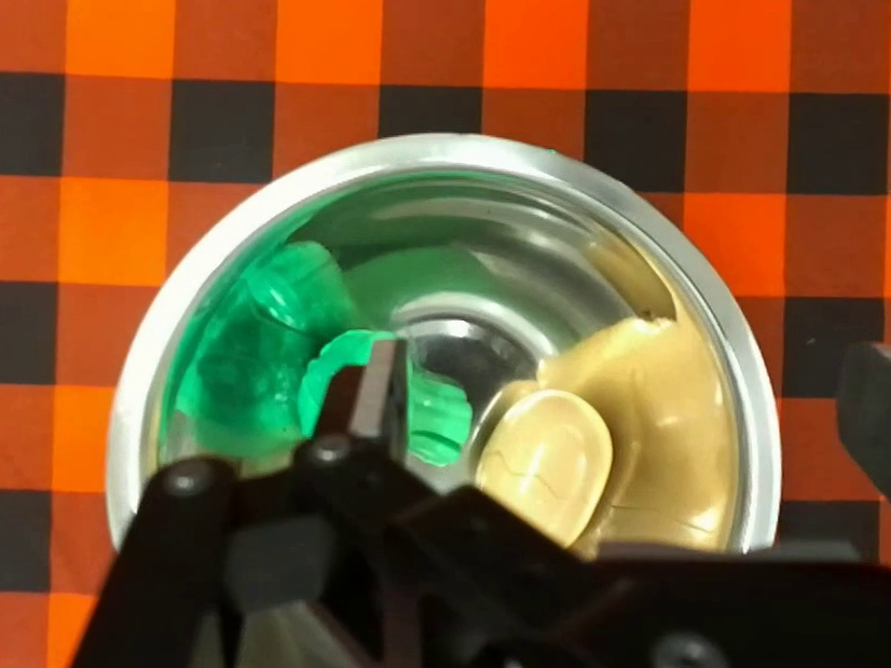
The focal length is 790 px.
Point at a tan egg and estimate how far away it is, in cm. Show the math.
Pixel: (549, 450)
Edges: (499, 422), (601, 493)
Size in pixels = √((601 − 499)² + (493 − 422)²) = 124 px
True size ≈ 4.2 cm
Depth = focal length × true size ÷ size in pixels = 790 × 4.2 ÷ 124 = 26.8 cm
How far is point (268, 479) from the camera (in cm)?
11.7
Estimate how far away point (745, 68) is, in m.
0.316
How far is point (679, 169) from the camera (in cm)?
31.6
